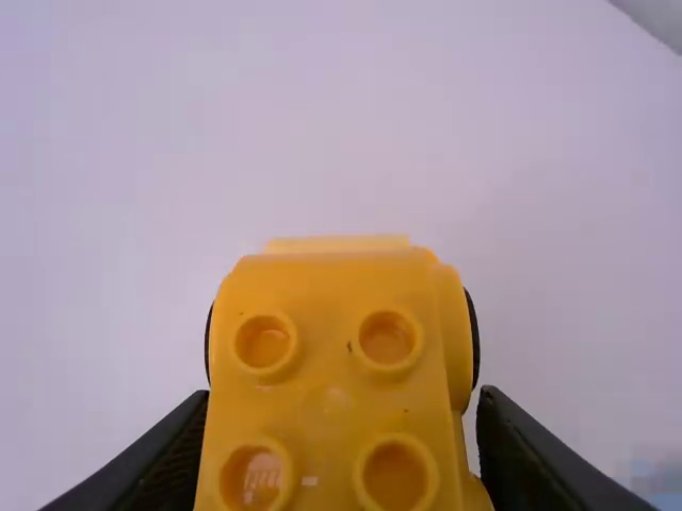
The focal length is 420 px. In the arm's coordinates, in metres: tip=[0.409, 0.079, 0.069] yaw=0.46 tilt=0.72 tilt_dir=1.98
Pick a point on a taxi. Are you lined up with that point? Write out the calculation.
Taxi: at (325, 351)
Where the gripper would land if lowered straight down: (345, 413)
Gap right in the image ≈ -0.005 m
Gap up in the image ≈ 0.013 m
Image right, in the arm's axes = (cos(yaw), sin(yaw)) = (cos(0.46), sin(0.46)) = (0.896, 0.444)
Image up, in the arm's axes = (-sin(yaw), cos(yaw)) = (-0.444, 0.896)
Move = gap right × image right + gap up × image up = -0.005 × (0.896, 0.444) + 0.013 × (-0.444, 0.896) = (-0.010, 0.009) m
Target = tip + move = (0.409, 0.079) + (-0.010, 0.009) = (0.399, 0.088) m
Length of the move = √((-0.010)² + 0.009²) = 0.013 m
Lined up (within 0.02 m)? 0.013 < 0.02, so yes
